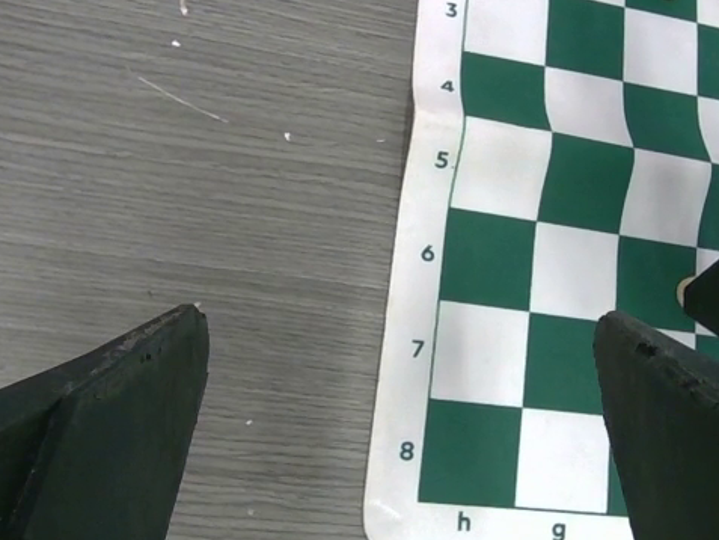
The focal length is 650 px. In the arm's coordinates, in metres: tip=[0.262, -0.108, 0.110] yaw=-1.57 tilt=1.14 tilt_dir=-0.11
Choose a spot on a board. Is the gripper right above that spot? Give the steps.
Board: pixel (611, 97)
Spot straight below the gripper: (343, 359)
Gap right in the image ≈ 0.113 m
Gap up in the image ≈ 0.114 m
Image right, in the arm's axes = (cos(yaw), sin(yaw)) = (cos(-1.57), sin(-1.57)) = (0.001, -1.000)
Image up, in the arm's axes = (-sin(yaw), cos(yaw)) = (1.000, 0.001)
Move = gap right × image right + gap up × image up = 0.113 × (0.001, -1.000) + 0.114 × (1.000, 0.001) = (0.114, -0.113) m
New position = tip + move = (0.262, -0.108) + (0.114, -0.113) = (0.376, -0.221) m
Length of the move = √(0.114² + (-0.113)²) = 0.161 m
Lined up (within 0.02 m)? 0.161 ≥ 0.02, so no
